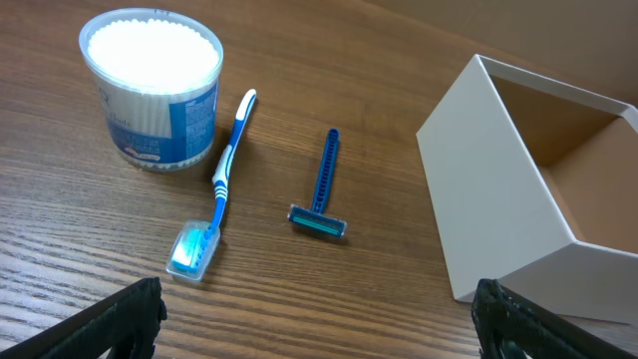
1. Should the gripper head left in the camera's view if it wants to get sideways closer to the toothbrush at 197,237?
yes
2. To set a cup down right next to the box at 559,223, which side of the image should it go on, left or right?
right
